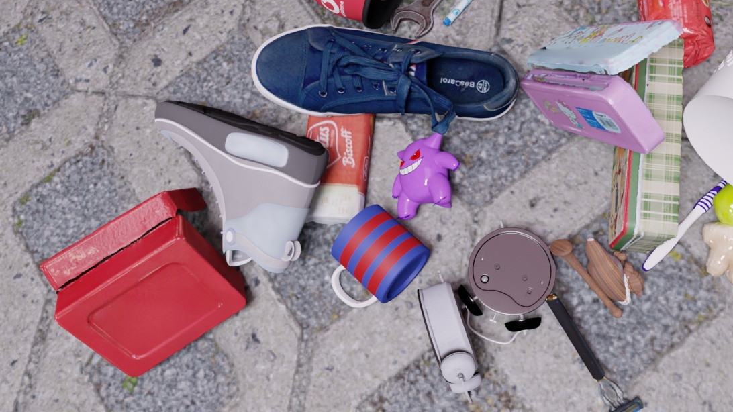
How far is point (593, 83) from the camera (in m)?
0.551
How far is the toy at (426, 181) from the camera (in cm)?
68.3
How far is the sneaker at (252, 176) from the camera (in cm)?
69.7
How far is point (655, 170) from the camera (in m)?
0.598
